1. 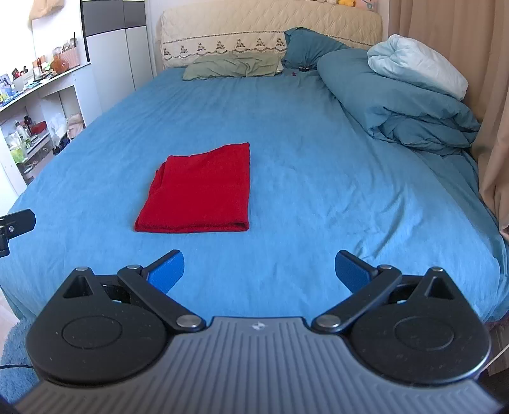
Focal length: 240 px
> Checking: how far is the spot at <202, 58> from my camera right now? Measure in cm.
153
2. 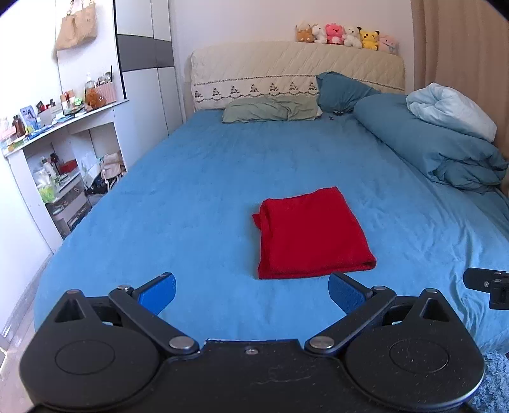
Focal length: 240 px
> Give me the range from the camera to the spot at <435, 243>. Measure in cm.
42
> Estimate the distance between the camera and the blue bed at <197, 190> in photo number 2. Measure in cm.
69
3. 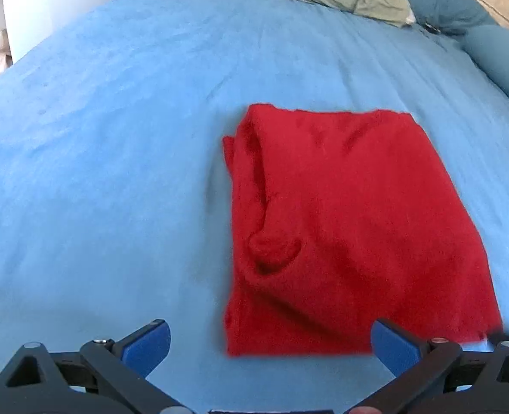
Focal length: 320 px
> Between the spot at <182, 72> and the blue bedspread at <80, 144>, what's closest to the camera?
blue bedspread at <80, 144>
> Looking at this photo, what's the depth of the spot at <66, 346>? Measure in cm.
15
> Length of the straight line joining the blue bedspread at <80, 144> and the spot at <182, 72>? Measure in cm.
18
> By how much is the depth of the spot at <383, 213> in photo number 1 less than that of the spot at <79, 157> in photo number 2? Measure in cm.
57
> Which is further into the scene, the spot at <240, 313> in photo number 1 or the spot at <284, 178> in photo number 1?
spot at <284, 178> in photo number 1
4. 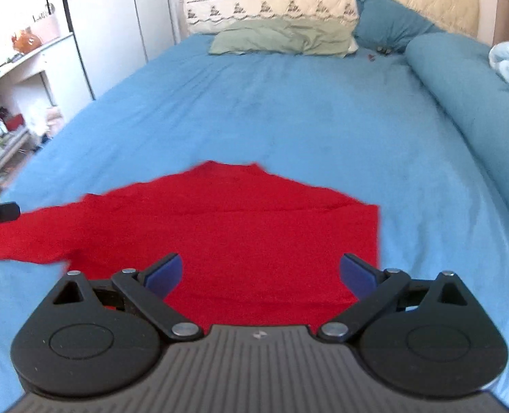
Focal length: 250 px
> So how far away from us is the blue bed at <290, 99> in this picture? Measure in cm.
68
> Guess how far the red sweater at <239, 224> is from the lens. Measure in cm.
38
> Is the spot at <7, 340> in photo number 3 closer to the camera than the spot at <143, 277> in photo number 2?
Yes
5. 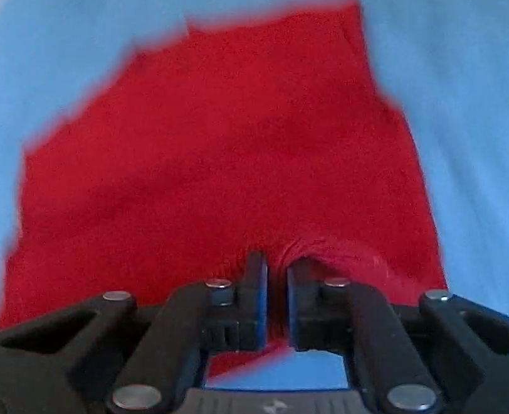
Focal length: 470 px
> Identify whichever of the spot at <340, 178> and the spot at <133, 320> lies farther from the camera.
spot at <340, 178>
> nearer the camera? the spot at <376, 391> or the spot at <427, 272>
spot at <376, 391>
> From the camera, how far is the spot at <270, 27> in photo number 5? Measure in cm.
53
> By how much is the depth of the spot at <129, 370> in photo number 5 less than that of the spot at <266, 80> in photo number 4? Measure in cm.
70
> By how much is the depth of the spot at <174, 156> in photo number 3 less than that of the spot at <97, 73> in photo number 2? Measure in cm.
56
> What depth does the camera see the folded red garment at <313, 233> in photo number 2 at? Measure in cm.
47
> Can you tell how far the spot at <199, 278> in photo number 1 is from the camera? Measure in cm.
35
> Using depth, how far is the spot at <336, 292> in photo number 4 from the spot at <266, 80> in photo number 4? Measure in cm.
71
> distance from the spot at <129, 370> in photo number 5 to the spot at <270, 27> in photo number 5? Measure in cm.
52
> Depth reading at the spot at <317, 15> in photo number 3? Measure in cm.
75
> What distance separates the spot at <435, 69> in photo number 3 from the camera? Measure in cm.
63
